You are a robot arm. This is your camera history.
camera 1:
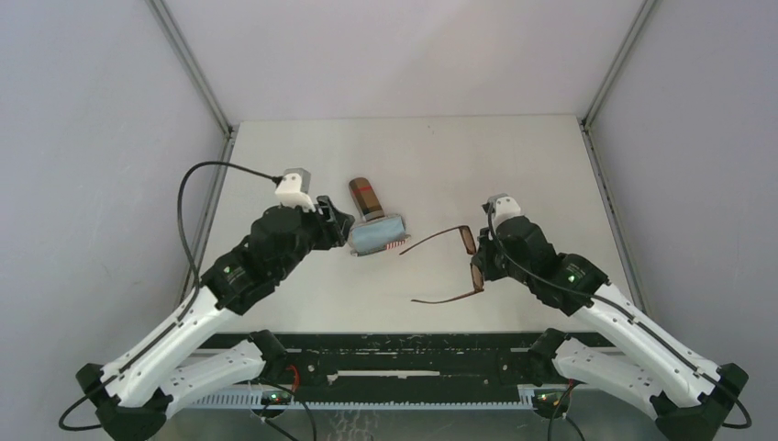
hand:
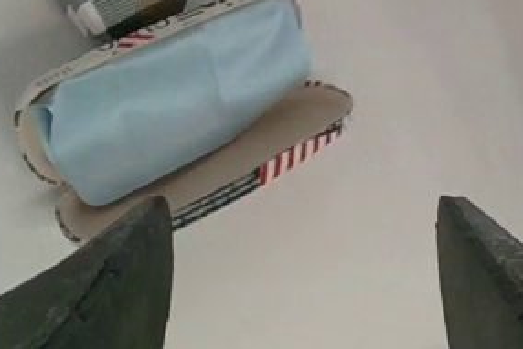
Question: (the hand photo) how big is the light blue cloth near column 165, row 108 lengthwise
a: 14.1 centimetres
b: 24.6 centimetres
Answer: a

